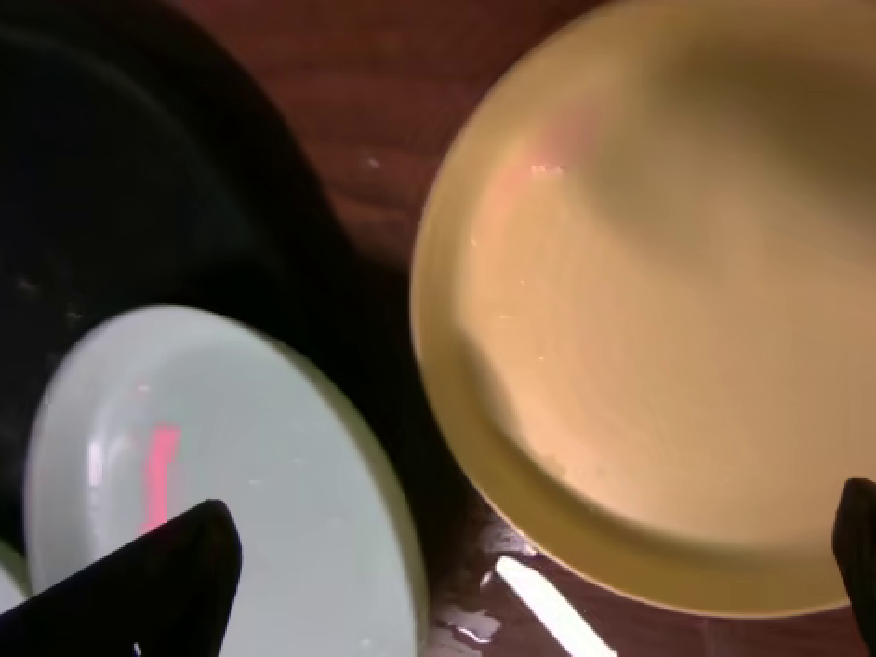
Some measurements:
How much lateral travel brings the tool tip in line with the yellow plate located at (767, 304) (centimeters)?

Approximately 7.6 cm right.

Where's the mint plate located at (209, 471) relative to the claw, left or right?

Pretty sure it's left.

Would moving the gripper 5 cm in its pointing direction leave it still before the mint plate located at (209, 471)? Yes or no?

Yes

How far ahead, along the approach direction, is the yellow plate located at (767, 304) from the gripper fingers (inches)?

Roughly 3.9 in.

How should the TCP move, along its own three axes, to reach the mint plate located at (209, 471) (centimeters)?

The gripper should go 11.8 cm left, 7.6 cm down and 11.1 cm forward.

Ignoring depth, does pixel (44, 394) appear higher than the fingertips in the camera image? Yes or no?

Yes.

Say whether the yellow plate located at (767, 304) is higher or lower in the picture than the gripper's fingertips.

In the picture, the yellow plate located at (767, 304) appears higher than the gripper's fingertips.

